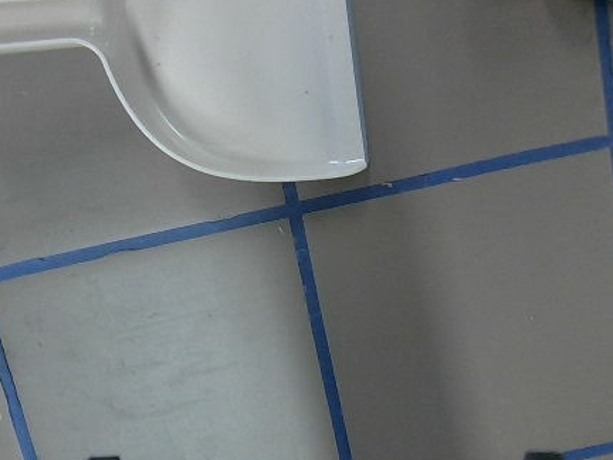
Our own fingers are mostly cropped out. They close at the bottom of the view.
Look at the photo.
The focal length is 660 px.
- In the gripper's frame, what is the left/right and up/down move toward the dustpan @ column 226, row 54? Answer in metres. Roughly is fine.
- 0.05 m left, then 0.14 m up
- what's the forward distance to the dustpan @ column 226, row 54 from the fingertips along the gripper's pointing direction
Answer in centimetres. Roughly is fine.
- 34 cm
